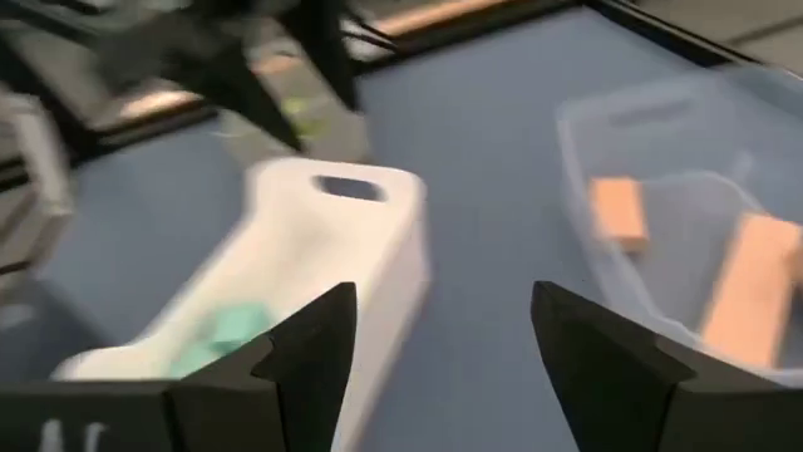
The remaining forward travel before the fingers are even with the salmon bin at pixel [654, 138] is 7.9 inches.
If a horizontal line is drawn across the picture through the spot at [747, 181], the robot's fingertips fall below it.
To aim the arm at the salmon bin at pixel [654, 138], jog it 6.8 inches right and 0.5 inches up.
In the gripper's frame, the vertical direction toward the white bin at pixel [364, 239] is down.
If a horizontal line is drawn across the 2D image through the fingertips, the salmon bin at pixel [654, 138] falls above it.
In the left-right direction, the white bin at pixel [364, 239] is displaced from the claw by 1.6 inches left.
